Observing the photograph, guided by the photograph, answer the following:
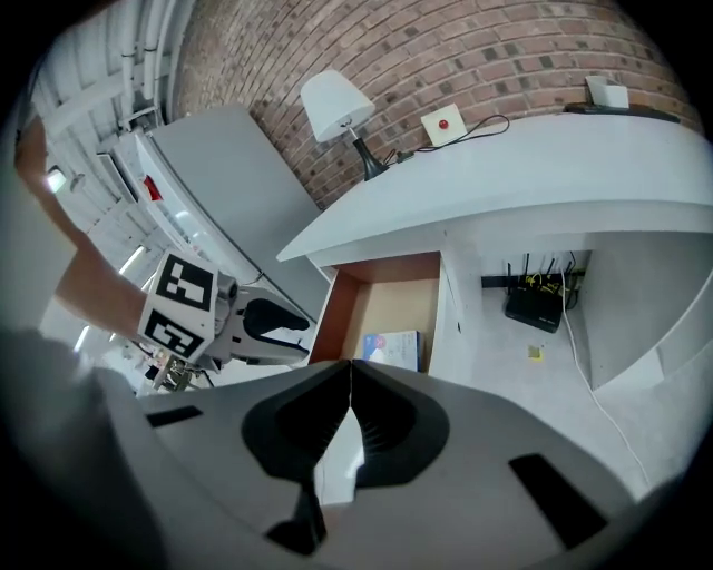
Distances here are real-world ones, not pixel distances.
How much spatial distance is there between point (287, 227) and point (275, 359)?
0.73 m

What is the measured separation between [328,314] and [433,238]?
317 mm

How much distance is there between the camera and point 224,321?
0.498 ft

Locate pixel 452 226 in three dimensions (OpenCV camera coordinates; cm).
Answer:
(12.9, -7.0, 19.7)

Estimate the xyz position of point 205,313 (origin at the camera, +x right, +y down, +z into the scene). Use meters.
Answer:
(-0.131, 0.030, 0.120)

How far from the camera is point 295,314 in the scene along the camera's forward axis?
239 millimetres

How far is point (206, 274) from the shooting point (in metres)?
0.14

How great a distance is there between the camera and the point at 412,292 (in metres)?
0.40

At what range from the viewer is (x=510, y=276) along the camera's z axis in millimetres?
611

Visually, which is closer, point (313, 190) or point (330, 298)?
point (330, 298)

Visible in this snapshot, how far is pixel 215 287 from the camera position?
0.14 metres

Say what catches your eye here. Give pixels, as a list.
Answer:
- white lamp [340, 106]
- red button [443, 123]
- black router [537, 304]

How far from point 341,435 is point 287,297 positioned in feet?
2.06

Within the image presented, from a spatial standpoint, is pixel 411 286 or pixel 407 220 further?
pixel 411 286

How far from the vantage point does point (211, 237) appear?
0.53 m

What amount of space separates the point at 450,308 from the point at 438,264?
100mm

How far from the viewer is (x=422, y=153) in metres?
0.41

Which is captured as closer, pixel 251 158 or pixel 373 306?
pixel 373 306
